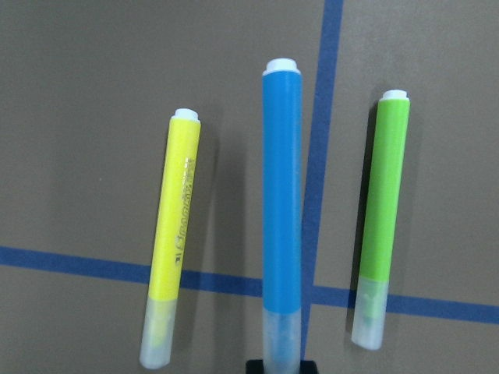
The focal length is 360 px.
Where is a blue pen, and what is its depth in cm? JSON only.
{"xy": [281, 75], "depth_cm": 12.5}
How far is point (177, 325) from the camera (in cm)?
19.4
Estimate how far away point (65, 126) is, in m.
0.19
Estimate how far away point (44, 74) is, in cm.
19.4
